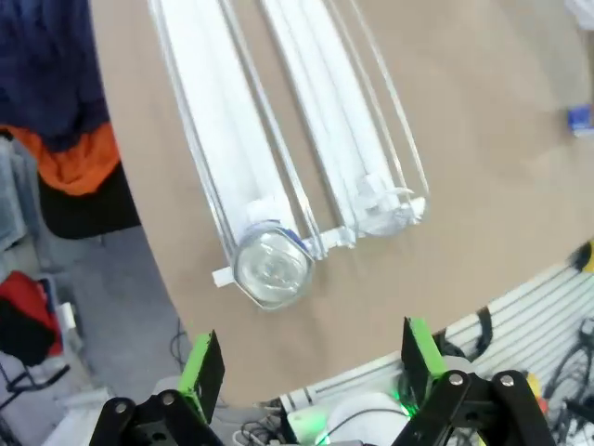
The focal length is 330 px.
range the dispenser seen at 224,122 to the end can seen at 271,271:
19.3 cm
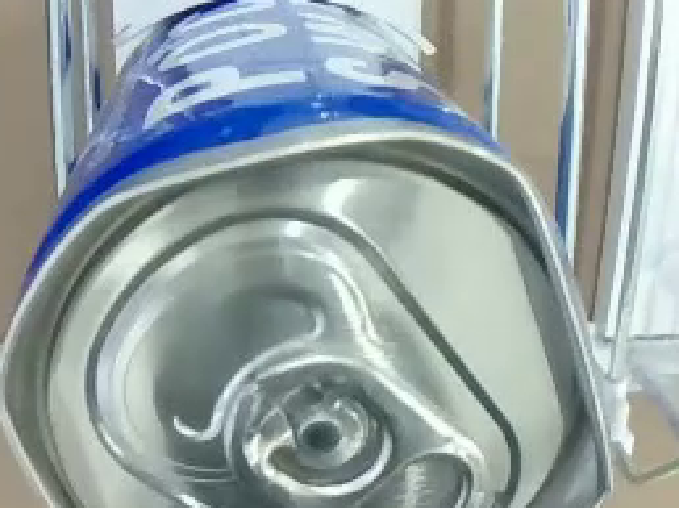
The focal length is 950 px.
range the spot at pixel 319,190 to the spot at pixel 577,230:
16.9 cm
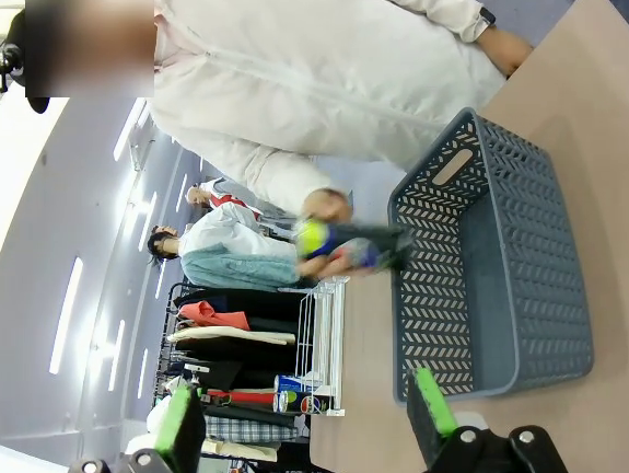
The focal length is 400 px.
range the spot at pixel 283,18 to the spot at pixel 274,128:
17.9 cm
